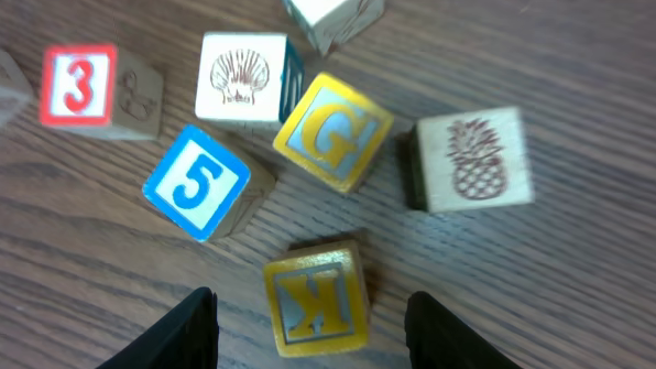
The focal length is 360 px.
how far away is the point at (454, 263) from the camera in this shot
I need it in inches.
Maybe 5.4 in.
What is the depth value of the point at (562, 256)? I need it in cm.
I'd estimate 13.1 cm.
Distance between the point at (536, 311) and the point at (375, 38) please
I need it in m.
I'd say 0.121 m.
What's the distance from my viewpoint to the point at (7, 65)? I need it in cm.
16.0 cm from the camera.
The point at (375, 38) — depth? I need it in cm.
It's about 14.4 cm away.
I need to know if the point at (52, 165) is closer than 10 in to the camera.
yep
